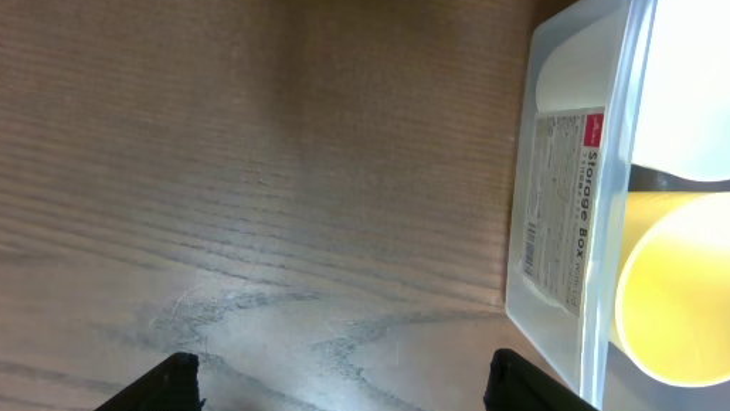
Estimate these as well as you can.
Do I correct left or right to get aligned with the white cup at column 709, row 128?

The answer is right.

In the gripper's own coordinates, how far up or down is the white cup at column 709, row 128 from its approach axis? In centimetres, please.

It's 2.5 centimetres up in the gripper's frame.

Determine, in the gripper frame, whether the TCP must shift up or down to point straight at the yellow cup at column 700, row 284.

Move the gripper down.

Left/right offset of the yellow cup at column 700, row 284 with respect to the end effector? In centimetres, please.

16.3 centimetres to the right, more or less.

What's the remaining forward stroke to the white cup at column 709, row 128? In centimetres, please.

9.9 centimetres in the pointing direction.

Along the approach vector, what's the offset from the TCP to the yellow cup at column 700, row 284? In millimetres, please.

Around 97 millimetres forward.

